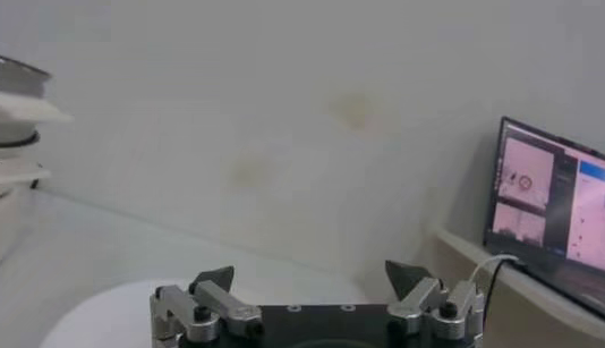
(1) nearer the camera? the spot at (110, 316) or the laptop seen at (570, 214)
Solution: spot at (110, 316)
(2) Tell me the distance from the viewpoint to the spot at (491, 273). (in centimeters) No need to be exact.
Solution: 57
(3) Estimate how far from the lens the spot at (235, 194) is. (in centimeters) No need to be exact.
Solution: 71
